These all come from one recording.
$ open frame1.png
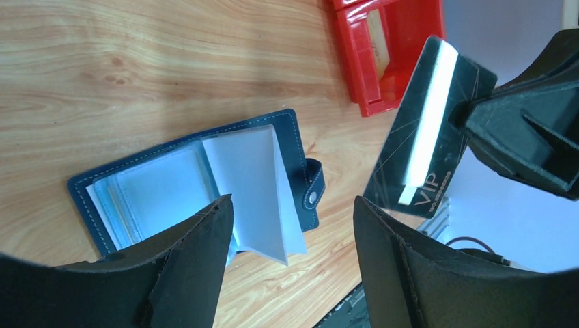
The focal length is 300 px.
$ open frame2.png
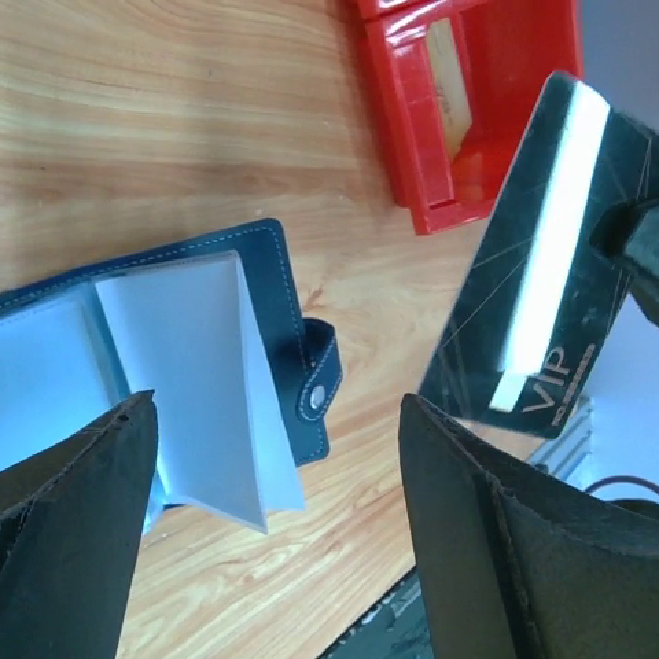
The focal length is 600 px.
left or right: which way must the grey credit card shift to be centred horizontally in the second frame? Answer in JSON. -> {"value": "left"}
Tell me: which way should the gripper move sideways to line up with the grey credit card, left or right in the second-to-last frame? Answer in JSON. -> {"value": "right"}
